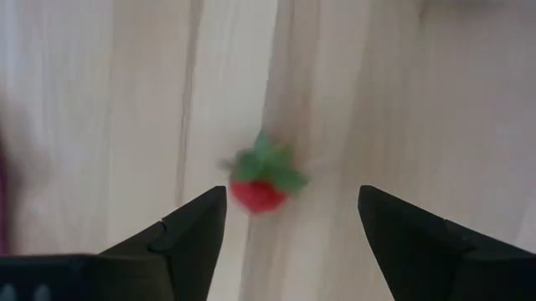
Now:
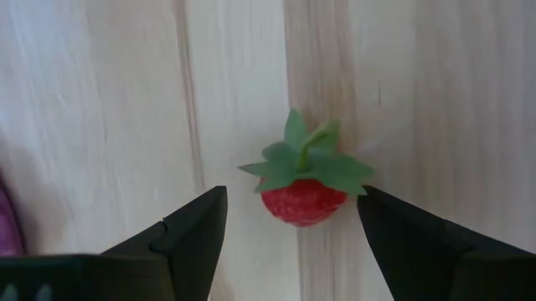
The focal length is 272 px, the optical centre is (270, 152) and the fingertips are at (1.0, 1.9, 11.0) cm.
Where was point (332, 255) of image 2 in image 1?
[273, 238]
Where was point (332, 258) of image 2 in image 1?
[273, 241]
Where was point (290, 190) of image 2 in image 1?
[251, 185]
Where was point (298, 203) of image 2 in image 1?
[255, 196]
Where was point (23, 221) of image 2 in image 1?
[8, 172]
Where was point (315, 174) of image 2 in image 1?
[270, 177]
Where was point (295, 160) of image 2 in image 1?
[258, 165]
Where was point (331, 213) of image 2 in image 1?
[276, 206]
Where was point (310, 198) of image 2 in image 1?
[264, 194]
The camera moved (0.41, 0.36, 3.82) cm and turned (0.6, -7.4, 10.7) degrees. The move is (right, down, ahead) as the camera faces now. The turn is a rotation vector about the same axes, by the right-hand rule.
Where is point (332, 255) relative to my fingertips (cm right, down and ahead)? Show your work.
In image 1: (273, 238)
Lens distortion: small
Corrected for the turn = (273, 238) rotated by (-0.6, 7.4, -10.7) degrees = (325, 237)
Shift in y = 237 - 255 = -18 px
Pixels from centre = 237 - 152 = 85 px
Depth = (focal length * move down - pixels from centre * move ahead) / shift = (272 * 0.36 - 85 * 3.82) / (-18) = (97.92 - 324.7) / (-18) = -226.78 / (-18) = 12.6 cm
Right of the camera = (x - centre x) * depth / focal length = (332 - 270) * 12.6 / 272 = 2.9 cm
Down from the camera = (y - centre y) * depth / focal length = (255 - 152) * 12.6 / 272 = 4.8 cm
From the fingertips = (right, down, depth) - fingertips = (2.9, 4.8, 12.6) - (1.0, 1.9, 11.0) = (1.9, 2.9, 1.6) cm
Would closing now pinch that exact spot? no
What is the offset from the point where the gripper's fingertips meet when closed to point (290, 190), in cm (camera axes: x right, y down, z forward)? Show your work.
In image 1: (251, 185)
Lens distortion: small
Corrected for the turn = (251, 185) rotated by (-0.6, 7.4, -10.7) degrees = (293, 188)
Shift in x = 293 - 290 = 3 px, too small to triangulate
Depth by eye ≈ 10.3 cm
Right of the camera = (x - centre x) * depth / focal length = (290 - 270) * 10.3 / 272 = 0.8 cm
Down from the camera = (y - centre y) * depth / focal length = (190 - 152) * 10.3 / 272 = 1.4 cm
From the fingertips = (right, down, depth) - fingertips = (0.8, 1.4, 10.3) - (1.0, 1.9, 11.0) = (-0.2, -0.5, -0.7) cm
Would closing now pinch that exact spot? yes
